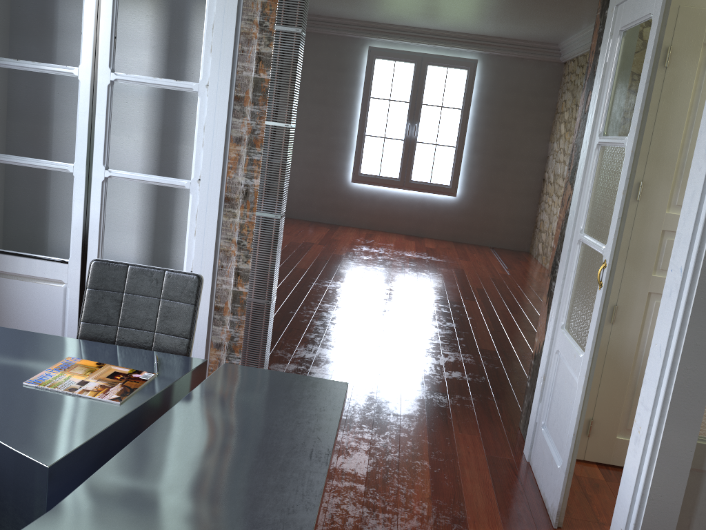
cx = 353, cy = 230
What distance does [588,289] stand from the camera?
2563mm

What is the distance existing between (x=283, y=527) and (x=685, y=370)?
1188 mm

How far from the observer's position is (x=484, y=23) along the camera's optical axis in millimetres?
7726

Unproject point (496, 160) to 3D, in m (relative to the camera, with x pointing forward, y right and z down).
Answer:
(9.02, 2.12, -1.04)

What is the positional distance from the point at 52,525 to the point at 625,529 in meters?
1.59

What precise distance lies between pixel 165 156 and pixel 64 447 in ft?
6.10

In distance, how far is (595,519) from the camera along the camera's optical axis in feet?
8.61

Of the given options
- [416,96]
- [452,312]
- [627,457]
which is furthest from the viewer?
[416,96]

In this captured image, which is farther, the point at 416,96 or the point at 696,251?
the point at 416,96

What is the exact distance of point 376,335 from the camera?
4594mm

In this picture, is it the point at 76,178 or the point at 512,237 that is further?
the point at 512,237

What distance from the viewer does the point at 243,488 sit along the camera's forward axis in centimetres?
143

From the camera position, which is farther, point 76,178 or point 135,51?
point 135,51

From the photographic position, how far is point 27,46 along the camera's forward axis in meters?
3.07

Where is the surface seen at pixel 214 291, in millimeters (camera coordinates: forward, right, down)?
(2816, -641, 280)

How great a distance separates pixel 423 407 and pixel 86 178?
216 cm

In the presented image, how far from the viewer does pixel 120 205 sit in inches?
124

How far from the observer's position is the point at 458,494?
8.80ft

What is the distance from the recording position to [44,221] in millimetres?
3213

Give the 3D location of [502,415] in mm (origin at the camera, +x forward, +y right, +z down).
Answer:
(3526, 866, 1063)

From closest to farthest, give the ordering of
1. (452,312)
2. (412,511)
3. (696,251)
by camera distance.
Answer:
(696,251) → (412,511) → (452,312)

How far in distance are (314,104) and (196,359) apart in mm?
7398

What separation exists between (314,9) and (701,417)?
25.1 ft
